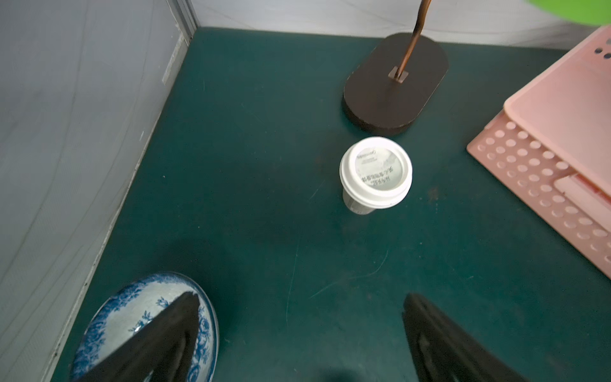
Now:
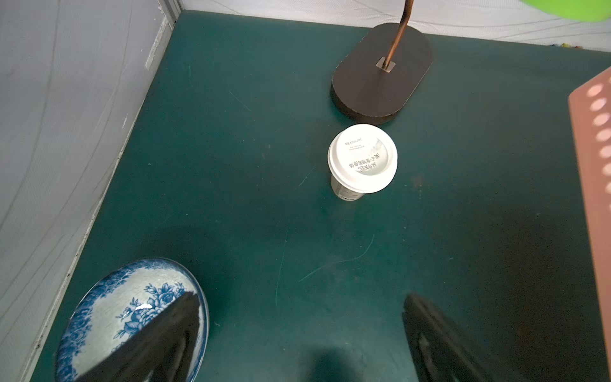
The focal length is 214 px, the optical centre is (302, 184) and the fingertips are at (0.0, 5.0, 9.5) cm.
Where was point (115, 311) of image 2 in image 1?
[128, 324]
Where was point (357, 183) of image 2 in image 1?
[369, 197]
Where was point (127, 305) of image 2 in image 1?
[140, 318]
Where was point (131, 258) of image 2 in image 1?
[144, 272]
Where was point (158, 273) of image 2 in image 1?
[169, 288]
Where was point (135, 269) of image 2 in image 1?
[147, 283]
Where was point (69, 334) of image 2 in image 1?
[83, 347]
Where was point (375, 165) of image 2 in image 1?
[389, 179]
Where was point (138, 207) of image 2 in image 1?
[152, 219]
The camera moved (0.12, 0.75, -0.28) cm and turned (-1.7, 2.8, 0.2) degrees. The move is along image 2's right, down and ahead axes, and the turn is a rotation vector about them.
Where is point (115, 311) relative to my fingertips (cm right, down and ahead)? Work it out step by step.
Same point in image 1: (128, 324)
Lens distortion: small
With the camera's turn undone = (128, 324) rotated by (1.7, -2.8, -0.2) degrees = (114, 321)
Disparity in y = 321 - 311 = 10 px
Pixels from centre = 321 - 184 = 137 px
Depth = (focal length × move down - pixels from centre × move ahead) / disparity = (214 × 0.75 - 137 × (-0.28)) / 10 = (160.5 - (-38.36)) / 10 = 198.86 / 10 = 19.9 cm
Right of the camera ≈ -17.4 cm
Down from the camera ≈ 11.1 cm
From the fingertips = (right, down, depth) - fingertips = (-17.4, 11.1, 19.9) - (0.0, 5.0, 9.5) = (-17.4, 6.1, 10.4) cm
Is that point where the fingertips would close? no
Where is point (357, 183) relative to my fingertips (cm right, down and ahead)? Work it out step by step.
Same point in image 1: (369, 197)
Lens distortion: small
With the camera's turn undone = (369, 197) rotated by (1.7, -2.8, -0.2) degrees = (358, 190)
Disparity in y = 190 - 183 = 7 px, too small to triangulate
Depth ≈ 21.5 cm
Right of the camera = (x - centre x) × depth / focal length = (357 - 302) × 21.5 / 214 = 5.5 cm
Down from the camera = (y - centre y) × depth / focal length = (183 - 184) × 21.5 / 214 = -0.1 cm
From the fingertips = (right, down, depth) - fingertips = (5.5, -0.1, 21.5) - (0.0, 5.0, 9.5) = (5.5, -5.1, 12.0) cm
Is that point where the fingertips would close? no
